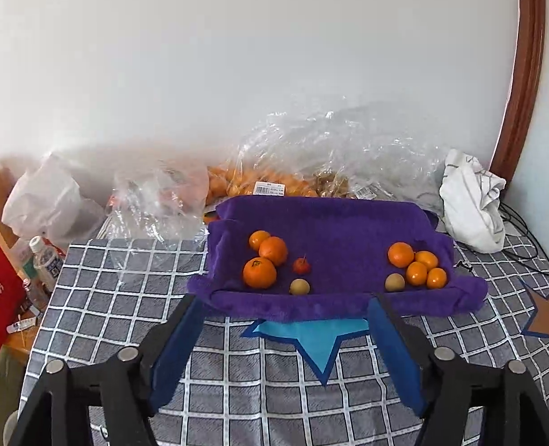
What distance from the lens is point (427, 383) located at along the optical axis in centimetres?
6.2

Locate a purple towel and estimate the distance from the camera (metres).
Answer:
(335,225), 0.458 metres

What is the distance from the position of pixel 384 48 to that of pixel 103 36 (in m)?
0.57

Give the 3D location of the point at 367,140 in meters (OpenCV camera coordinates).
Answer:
(0.185, -0.165, 0.513)

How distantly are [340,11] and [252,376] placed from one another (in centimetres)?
59.7

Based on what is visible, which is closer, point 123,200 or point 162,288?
point 162,288

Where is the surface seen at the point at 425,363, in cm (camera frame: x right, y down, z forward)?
(4.6, 4.3, 6.7)

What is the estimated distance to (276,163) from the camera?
0.52 m

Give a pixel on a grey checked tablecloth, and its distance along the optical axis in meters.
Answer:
[273,404], 0.237 meters

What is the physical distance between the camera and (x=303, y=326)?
12.41 inches

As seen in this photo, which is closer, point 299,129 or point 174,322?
point 174,322

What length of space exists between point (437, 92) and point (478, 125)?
16.5cm

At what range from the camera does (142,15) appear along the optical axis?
1.226 ft

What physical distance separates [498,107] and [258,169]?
0.64 m

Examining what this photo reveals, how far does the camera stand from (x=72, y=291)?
33.2 cm

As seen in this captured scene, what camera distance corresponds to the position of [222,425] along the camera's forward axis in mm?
216

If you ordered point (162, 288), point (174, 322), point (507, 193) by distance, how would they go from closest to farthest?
1. point (174, 322)
2. point (162, 288)
3. point (507, 193)

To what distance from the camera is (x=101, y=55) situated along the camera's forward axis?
410 mm

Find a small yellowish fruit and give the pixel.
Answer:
[300,286]

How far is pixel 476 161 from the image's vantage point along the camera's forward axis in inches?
19.92
